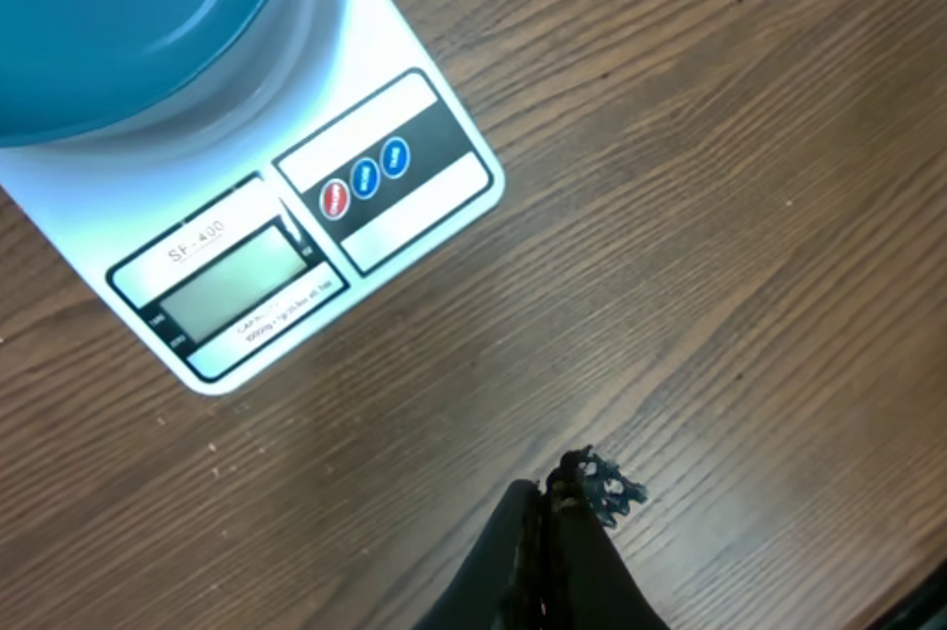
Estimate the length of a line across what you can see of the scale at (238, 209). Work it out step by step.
Real size ≈ 15.1 cm
Edges: (87, 282), (426, 53)
Apparent size = √((426 - 87)² + (282 - 53)²) = 409 px
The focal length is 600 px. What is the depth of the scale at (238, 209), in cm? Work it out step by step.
Distance from the camera = focal length × real size / apparent size = 600 × 15.1 / 409 = 22.2 cm
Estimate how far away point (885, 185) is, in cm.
30.5
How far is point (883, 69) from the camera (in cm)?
29.8
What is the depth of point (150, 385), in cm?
24.3
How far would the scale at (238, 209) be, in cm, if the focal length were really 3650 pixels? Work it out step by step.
Distance from the camera = focal length × real size / apparent size = 3650 × 15.1 / 409 = 134.8 cm
